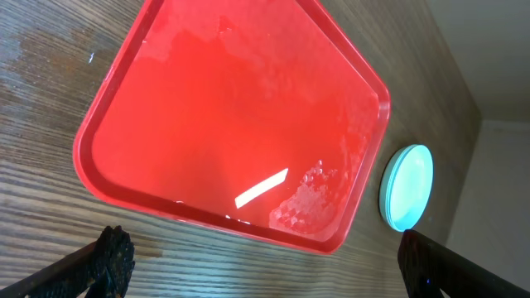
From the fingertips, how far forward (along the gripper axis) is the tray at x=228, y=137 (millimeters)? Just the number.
205
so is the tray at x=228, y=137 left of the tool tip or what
Yes
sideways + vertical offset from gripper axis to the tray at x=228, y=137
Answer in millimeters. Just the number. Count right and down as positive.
[-40, 48]
